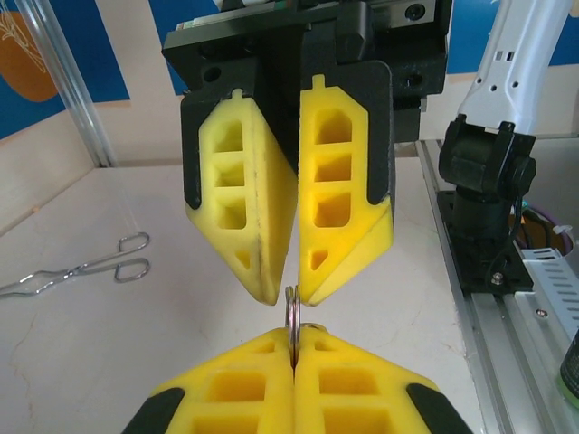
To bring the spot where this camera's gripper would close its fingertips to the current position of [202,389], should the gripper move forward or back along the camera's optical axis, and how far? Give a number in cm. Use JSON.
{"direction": "back", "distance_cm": 2.9}

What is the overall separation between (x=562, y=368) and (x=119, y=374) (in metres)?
0.39

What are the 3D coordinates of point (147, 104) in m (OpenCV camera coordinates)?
(-0.314, -0.248, 0.782)

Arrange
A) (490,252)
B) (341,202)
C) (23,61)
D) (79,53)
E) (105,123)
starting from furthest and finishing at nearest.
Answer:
1. (105,123)
2. (79,53)
3. (23,61)
4. (490,252)
5. (341,202)

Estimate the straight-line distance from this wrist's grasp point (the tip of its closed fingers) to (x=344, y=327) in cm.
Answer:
28.3

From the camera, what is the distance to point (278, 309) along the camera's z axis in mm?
392

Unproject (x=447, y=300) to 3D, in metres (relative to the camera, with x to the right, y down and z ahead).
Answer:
(0.165, 0.089, 0.372)

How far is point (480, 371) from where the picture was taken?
0.30 meters

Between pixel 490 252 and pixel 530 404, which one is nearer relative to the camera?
pixel 530 404

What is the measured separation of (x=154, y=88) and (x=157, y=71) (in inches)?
1.46

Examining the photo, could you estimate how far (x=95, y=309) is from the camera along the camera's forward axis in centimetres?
42.7

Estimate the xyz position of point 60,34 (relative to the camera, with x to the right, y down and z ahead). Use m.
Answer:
(-0.475, -0.376, 0.727)

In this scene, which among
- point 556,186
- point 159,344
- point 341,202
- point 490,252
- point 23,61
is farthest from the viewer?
point 23,61

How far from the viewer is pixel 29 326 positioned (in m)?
0.42

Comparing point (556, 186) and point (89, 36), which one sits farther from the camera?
point (89, 36)

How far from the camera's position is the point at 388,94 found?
3.80 inches

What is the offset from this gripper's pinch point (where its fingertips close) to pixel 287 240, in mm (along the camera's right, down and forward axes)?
(-3, -26, 40)

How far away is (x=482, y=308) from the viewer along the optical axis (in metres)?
0.36

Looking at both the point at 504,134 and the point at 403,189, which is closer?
the point at 504,134

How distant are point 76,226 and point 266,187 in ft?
1.97

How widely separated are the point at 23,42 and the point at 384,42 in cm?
84.3

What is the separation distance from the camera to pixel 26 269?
20.14 inches

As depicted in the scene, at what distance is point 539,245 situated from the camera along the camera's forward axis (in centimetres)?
42.5

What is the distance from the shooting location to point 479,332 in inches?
13.27

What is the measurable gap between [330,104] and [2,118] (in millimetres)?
781

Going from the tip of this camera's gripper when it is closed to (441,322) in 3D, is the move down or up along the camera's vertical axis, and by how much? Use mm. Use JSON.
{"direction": "down", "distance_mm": 70}

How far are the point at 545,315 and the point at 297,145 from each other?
33.1 cm
